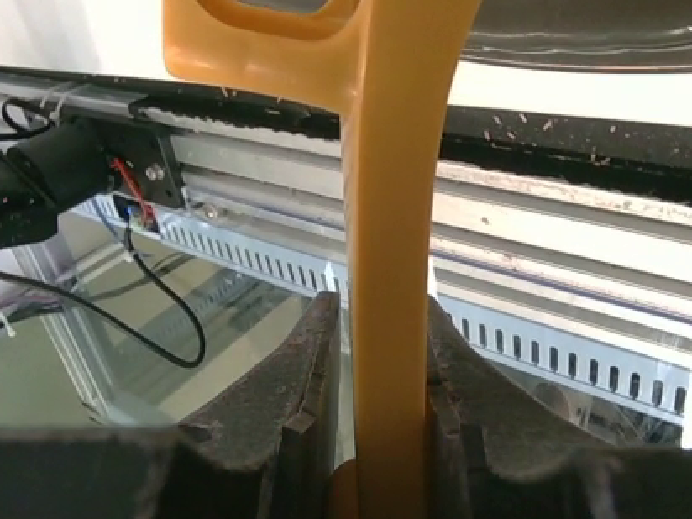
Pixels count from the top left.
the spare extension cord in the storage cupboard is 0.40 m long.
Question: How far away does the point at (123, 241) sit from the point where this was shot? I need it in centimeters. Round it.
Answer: 63

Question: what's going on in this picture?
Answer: a gripper's dark jaws are around an orange plastic object, with metal rails, a slotted strip and some black cables behind it.

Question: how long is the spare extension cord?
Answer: 0.40 m

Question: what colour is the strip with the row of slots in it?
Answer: pale blue-grey

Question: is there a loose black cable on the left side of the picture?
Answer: yes, a black cable curves down on the left side.

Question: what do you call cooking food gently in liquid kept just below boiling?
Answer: simmering

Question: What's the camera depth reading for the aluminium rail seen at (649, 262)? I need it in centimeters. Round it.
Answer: 30

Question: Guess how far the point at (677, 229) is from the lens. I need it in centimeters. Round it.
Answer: 28

